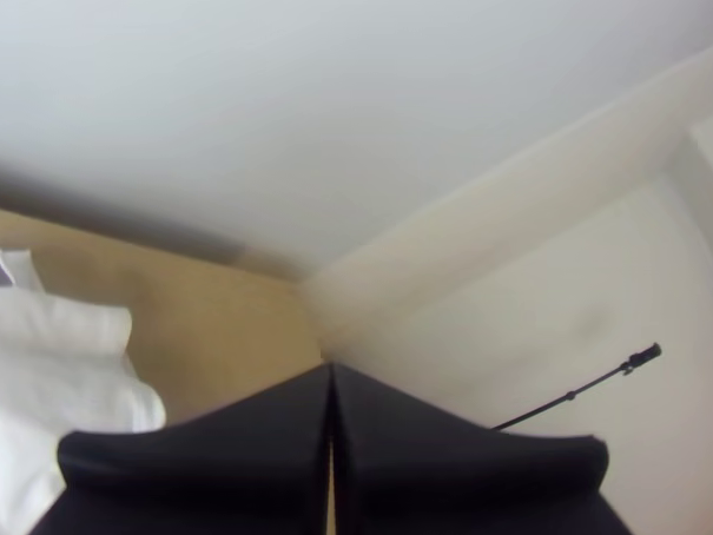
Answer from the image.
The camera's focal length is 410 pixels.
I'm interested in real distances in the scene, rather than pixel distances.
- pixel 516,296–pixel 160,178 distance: 1.50m.
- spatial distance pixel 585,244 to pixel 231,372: 1.57m.
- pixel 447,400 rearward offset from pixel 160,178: 1.23m.
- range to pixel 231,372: 0.42m.
